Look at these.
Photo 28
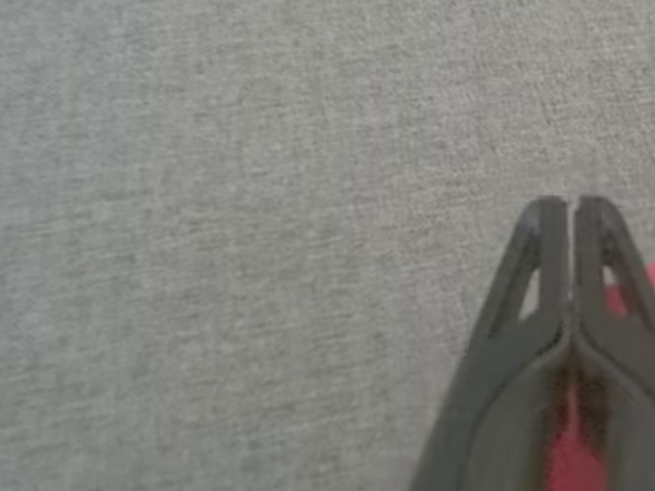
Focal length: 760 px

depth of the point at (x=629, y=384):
6.9 centimeters.
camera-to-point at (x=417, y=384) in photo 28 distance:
13.5 centimeters.
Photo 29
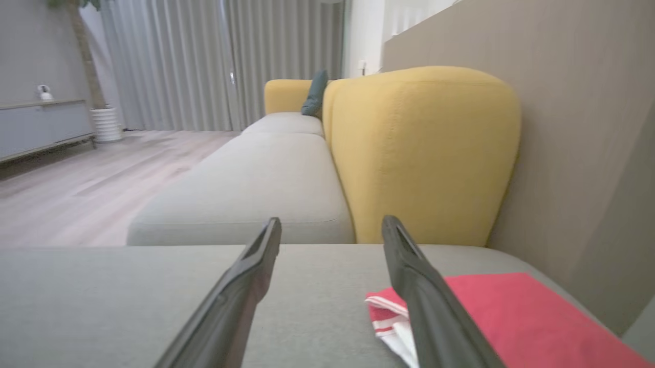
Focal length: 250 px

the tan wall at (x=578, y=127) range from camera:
41.1 centimeters.
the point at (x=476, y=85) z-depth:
46.8 centimeters.
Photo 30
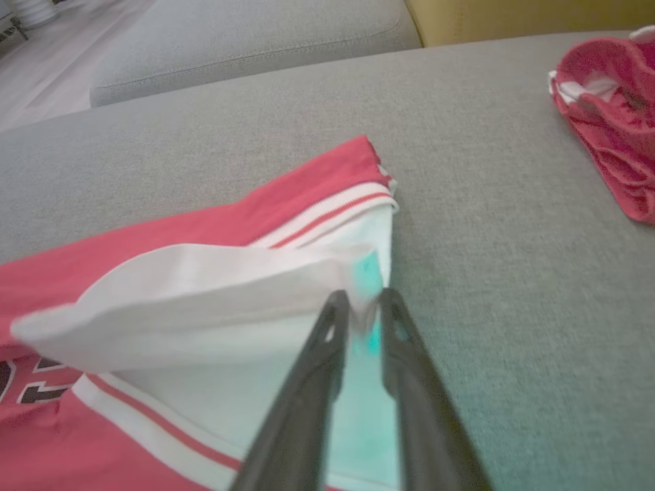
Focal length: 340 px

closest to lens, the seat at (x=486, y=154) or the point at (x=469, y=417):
The point at (x=469, y=417).
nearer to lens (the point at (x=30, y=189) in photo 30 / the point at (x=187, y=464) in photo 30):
The point at (x=187, y=464) in photo 30.
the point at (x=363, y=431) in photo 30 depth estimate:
12.6 centimeters.
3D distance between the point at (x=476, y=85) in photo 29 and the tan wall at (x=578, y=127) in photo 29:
18.2 centimeters.
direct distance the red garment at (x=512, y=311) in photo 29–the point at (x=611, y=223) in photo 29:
27.6 centimeters.
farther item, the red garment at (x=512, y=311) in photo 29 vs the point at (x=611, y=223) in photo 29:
The point at (x=611, y=223) in photo 29.
